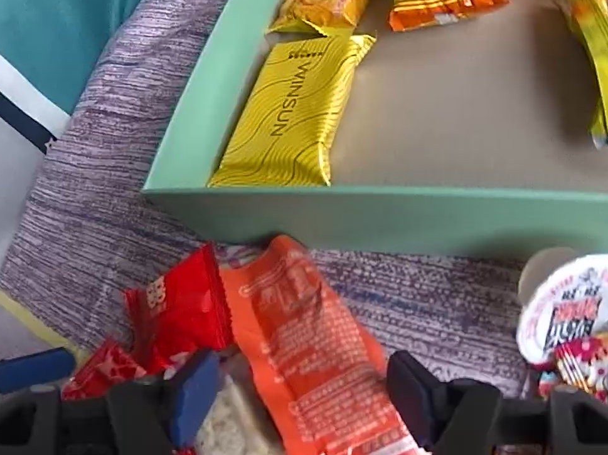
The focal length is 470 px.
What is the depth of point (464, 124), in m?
0.21
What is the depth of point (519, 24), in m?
0.22
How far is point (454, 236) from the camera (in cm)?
17.2
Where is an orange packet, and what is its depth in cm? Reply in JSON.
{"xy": [315, 366], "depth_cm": 18.1}
